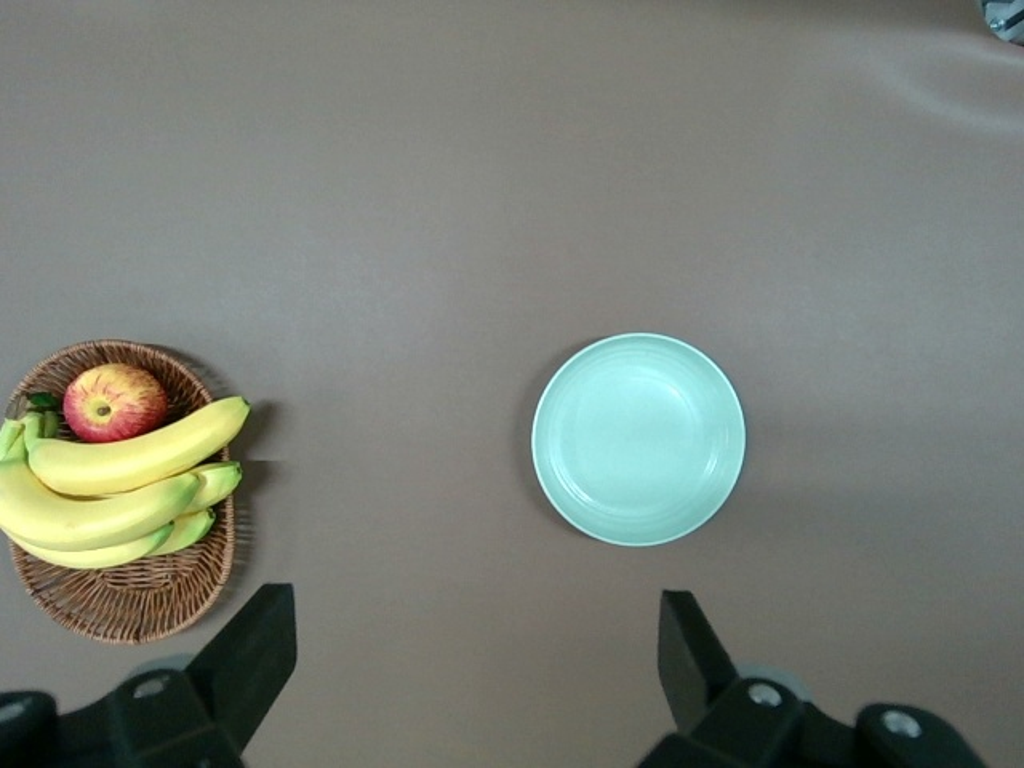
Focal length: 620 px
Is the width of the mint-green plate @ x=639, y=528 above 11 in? No.
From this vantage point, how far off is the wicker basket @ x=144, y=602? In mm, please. Maybe 587 mm.
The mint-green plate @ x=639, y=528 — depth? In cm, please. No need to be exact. It's 59 cm away.
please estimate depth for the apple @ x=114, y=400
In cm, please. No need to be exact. Somewhere near 52 cm.
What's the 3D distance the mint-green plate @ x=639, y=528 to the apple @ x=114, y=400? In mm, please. Estimated: 477 mm.
